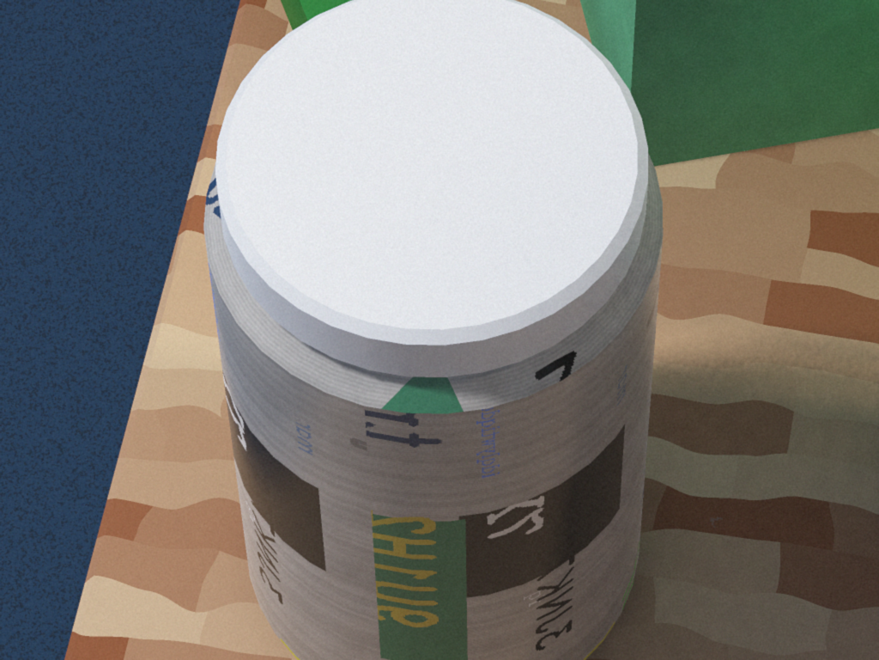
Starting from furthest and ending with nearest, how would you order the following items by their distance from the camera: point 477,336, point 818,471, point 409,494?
point 818,471 > point 409,494 > point 477,336

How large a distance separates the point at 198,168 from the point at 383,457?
0.190m

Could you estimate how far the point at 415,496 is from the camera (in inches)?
25.11

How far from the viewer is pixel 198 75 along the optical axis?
1.613 metres

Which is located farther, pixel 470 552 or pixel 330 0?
pixel 330 0

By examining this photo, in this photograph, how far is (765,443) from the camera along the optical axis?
758mm

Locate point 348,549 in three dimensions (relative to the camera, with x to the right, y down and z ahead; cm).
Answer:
(-1.8, 4.3, 66.3)

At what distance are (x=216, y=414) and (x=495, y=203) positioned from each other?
0.170 metres

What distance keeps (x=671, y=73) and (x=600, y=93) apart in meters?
0.146

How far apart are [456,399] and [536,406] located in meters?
0.016

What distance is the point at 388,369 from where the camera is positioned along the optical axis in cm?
60.6

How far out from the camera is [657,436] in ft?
2.493

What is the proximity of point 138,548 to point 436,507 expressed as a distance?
0.125 metres

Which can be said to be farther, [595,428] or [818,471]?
[818,471]

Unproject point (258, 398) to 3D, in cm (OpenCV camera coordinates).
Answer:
(-3.4, 1.3, 63.8)

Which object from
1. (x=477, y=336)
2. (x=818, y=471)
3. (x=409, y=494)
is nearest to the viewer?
(x=477, y=336)

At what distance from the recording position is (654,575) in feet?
2.433

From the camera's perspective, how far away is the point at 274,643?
734 millimetres

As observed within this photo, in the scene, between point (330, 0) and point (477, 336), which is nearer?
point (477, 336)

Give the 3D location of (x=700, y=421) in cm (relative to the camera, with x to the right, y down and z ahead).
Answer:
(5.8, 2.0, 76.2)

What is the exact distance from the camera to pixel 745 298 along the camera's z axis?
30.65 inches

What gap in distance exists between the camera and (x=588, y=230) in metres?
0.608
